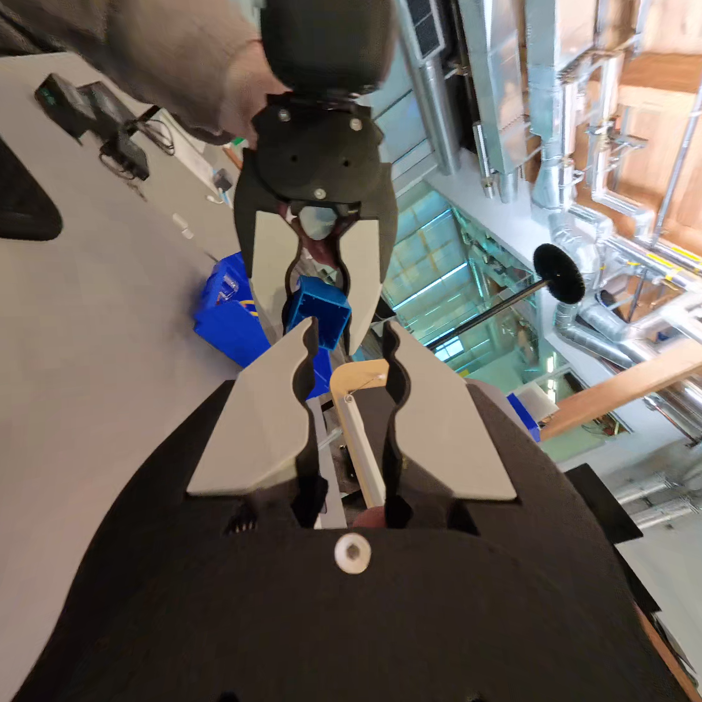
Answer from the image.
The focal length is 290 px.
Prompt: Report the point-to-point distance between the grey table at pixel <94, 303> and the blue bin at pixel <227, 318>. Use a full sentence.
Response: Measured point to point, the grey table at pixel <94, 303> and the blue bin at pixel <227, 318> are 0.162 metres apart.

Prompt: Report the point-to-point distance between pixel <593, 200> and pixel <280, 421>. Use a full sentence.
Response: Measured point to point, pixel <593, 200> and pixel <280, 421> are 3.841 metres apart.

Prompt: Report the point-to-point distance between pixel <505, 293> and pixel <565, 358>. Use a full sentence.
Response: Measured point to point, pixel <505, 293> and pixel <565, 358> are 1.420 metres apart.

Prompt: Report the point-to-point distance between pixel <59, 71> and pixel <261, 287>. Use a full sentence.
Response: Measured point to point, pixel <59, 71> and pixel <261, 287> are 0.952 metres apart.

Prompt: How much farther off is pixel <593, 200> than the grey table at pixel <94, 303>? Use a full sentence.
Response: Subtracting the depth of the grey table at pixel <94, 303> from that of pixel <593, 200> gives 2.426 metres.

